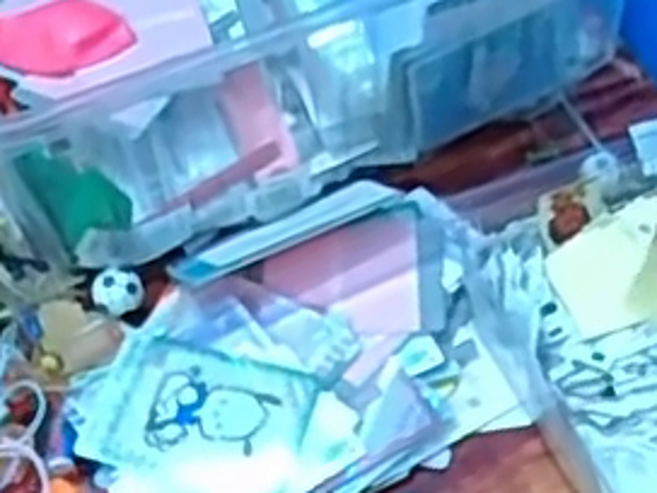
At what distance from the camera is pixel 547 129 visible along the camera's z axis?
688 mm

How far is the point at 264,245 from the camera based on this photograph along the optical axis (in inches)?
24.44

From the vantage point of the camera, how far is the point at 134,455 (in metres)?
0.55

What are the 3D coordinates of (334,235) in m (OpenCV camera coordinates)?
(0.003, -0.005, 0.633)

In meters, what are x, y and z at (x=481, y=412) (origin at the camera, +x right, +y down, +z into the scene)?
(0.066, 0.071, 0.574)

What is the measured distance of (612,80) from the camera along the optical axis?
709 mm

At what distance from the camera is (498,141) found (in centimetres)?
68.9

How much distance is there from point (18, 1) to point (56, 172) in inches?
4.24

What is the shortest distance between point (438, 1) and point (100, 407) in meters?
0.23

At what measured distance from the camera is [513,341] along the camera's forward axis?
561 mm

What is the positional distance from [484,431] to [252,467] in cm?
10.1

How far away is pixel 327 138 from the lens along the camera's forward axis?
2.121 ft

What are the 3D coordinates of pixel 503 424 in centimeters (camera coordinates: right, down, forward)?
(7.5, 7.6, 57.2)

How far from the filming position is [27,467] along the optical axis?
555 millimetres

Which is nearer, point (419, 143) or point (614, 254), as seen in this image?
point (614, 254)

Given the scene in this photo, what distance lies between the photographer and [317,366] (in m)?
0.58

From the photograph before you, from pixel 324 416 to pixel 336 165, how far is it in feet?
0.46

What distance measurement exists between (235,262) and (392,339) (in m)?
0.08
